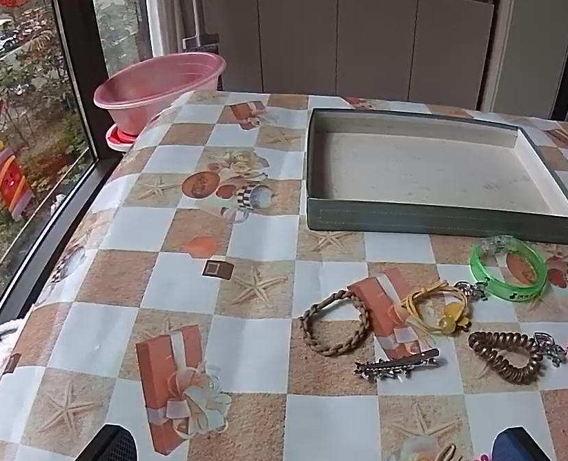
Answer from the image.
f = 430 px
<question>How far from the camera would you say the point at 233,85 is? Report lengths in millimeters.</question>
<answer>1658mm</answer>
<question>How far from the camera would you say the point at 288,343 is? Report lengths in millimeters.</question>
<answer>306mm</answer>
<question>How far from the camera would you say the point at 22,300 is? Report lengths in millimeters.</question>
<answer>862mm</answer>
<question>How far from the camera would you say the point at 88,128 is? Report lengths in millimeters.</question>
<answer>1251mm</answer>
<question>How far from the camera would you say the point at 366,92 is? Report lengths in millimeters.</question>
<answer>1623mm</answer>
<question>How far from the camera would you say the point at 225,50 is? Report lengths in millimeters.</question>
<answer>1550mm</answer>
